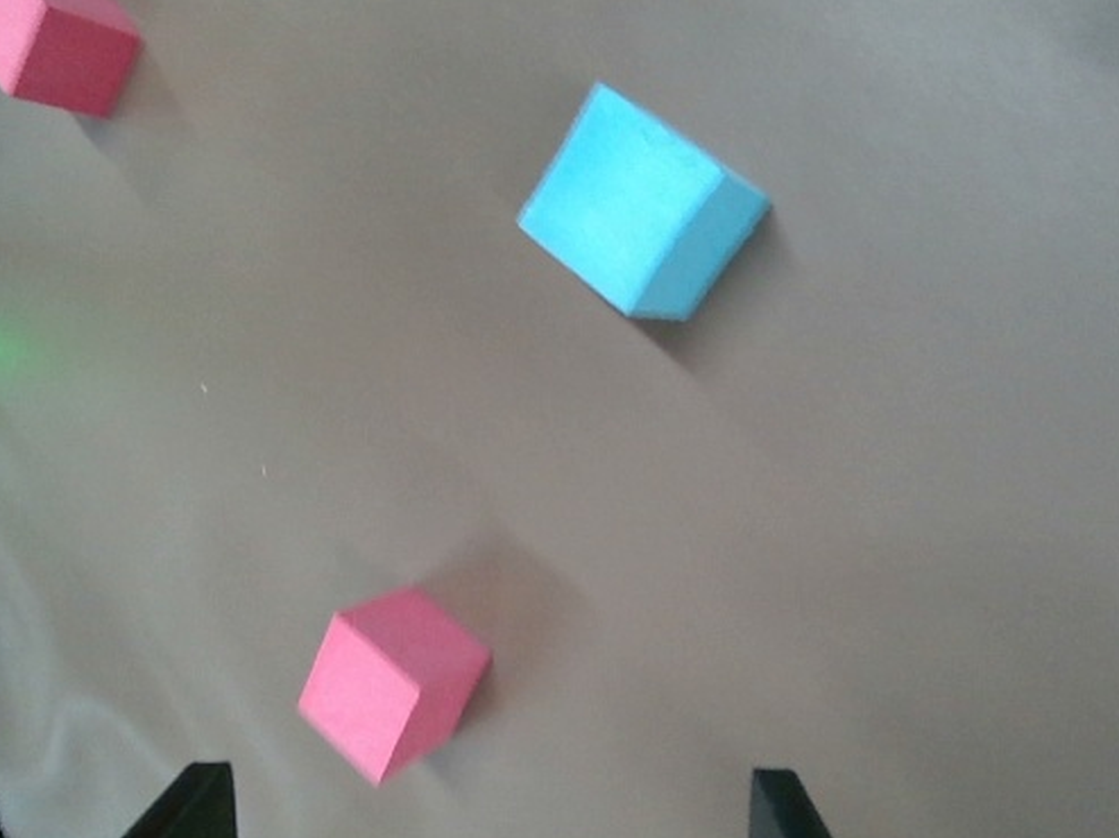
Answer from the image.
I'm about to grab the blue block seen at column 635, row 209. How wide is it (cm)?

About 8 centimetres

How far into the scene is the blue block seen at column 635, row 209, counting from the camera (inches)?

About 12 inches

